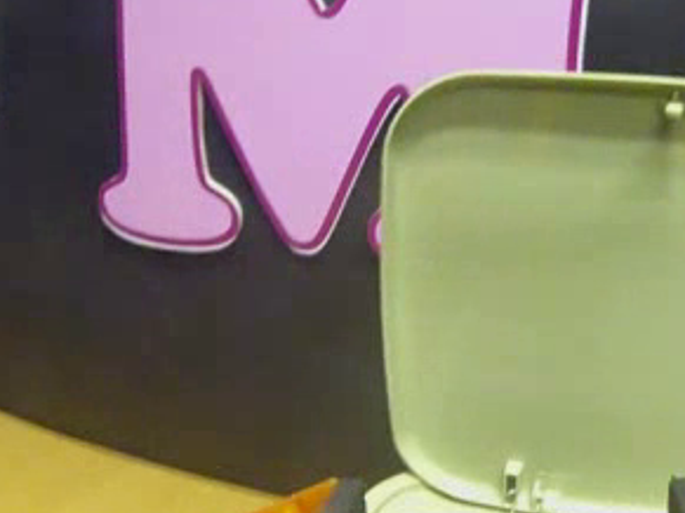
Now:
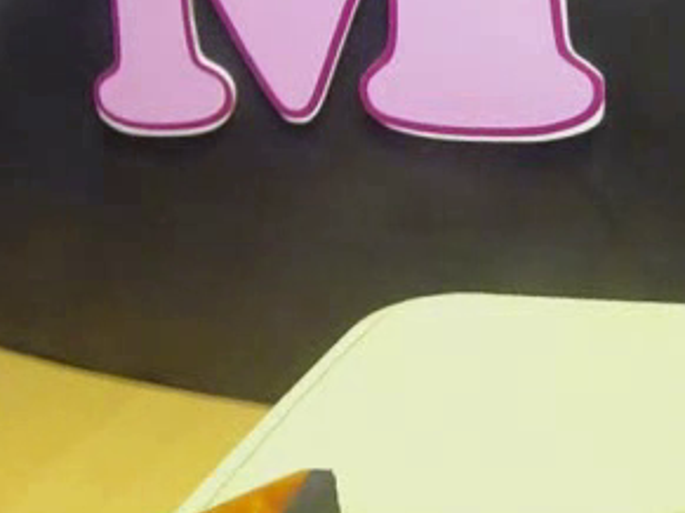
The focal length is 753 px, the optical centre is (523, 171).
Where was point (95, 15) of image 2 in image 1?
[102, 120]
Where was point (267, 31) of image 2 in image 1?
[277, 162]
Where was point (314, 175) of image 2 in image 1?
[315, 298]
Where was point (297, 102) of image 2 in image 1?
[304, 235]
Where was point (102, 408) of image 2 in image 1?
[88, 479]
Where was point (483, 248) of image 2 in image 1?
hidden
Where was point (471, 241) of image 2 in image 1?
hidden
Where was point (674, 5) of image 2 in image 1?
out of view
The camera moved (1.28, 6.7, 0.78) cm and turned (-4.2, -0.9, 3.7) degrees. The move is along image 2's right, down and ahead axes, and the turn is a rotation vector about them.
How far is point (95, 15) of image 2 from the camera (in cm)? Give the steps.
Same point in image 1: (102, 120)
Lens distortion: too large to triangulate
Depth by eye ≈ 45.8 cm
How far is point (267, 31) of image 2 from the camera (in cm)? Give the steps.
Same point in image 1: (277, 162)
Lens distortion: too large to triangulate
Depth by eye ≈ 44.9 cm
